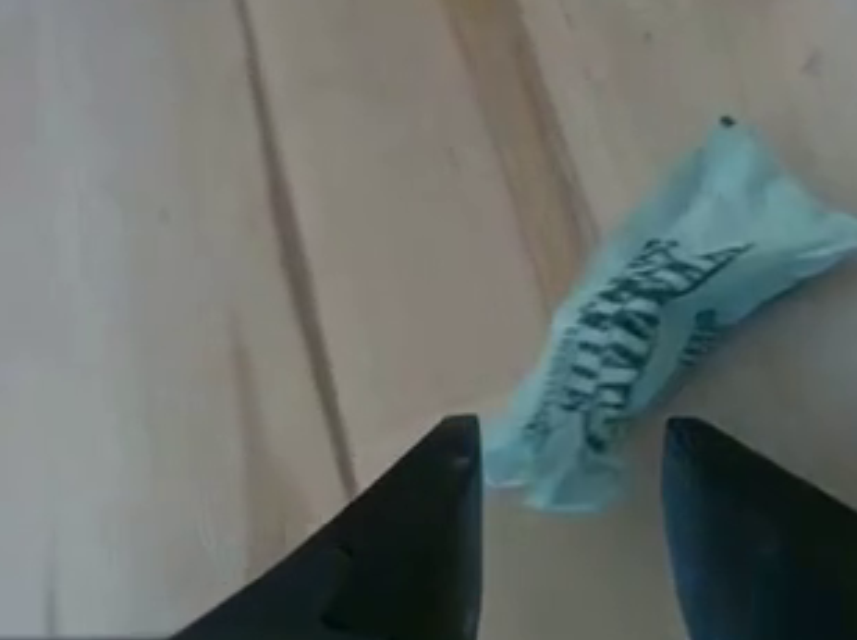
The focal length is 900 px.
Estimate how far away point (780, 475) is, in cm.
8.8
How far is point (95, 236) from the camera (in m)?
0.15
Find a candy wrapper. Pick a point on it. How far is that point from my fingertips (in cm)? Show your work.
Where the fingertips would meet: at (577, 456), depth ≈ 11.0 cm
Candy wrapper: at (667, 320), depth ≈ 10.6 cm
Ahead = object depth − fingertip depth = 10.6 − 11.0 = -0.4 cm
Right of the fingertips ≈ 1.0 cm
Down from the fingertips ≈ -1.7 cm
Total distance = √(ahead² + right² + down²) = √((-0.4)² + 1.0² + (-1.7)²) = 2.0 cm
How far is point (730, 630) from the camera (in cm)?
8.3
